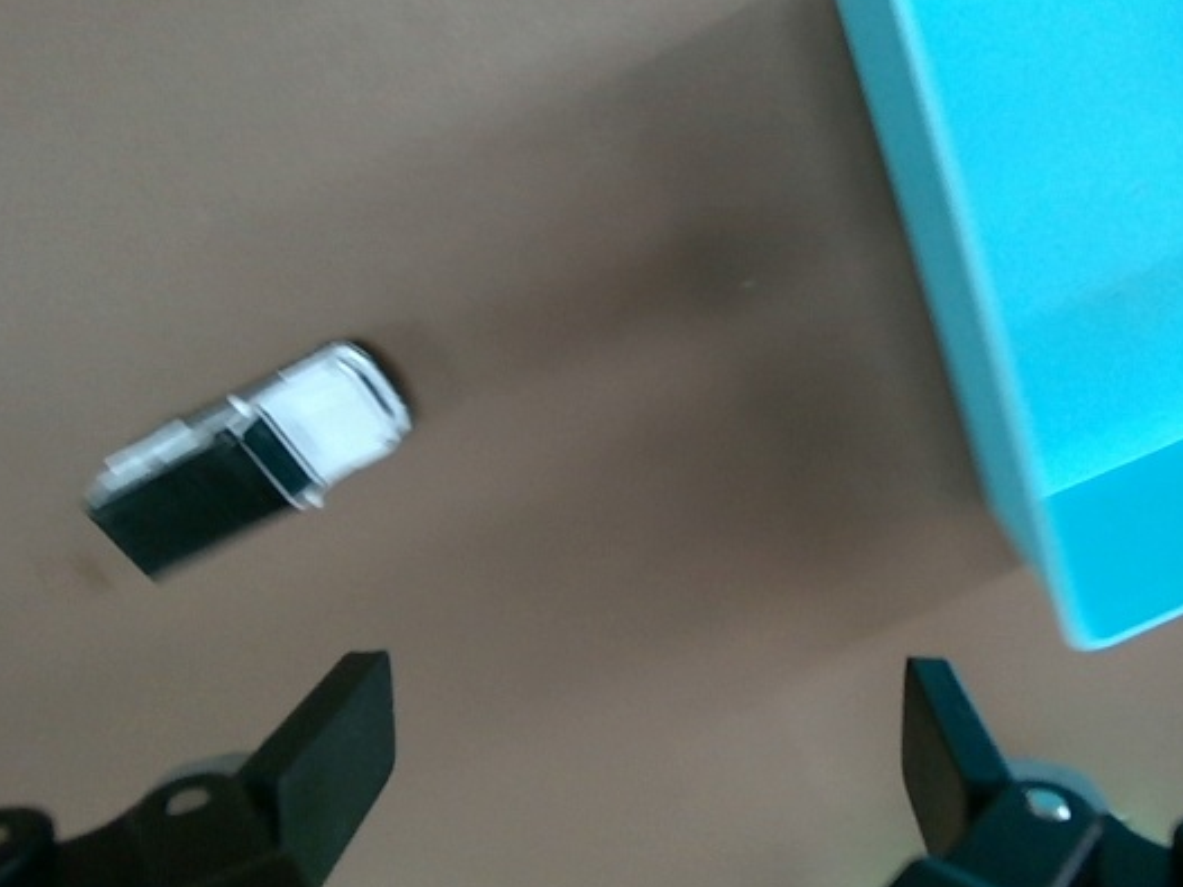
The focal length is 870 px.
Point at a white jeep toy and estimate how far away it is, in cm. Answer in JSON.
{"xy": [252, 459], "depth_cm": 36.1}
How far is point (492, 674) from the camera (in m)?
0.471
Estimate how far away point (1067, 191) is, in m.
0.417
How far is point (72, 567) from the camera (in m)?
0.415
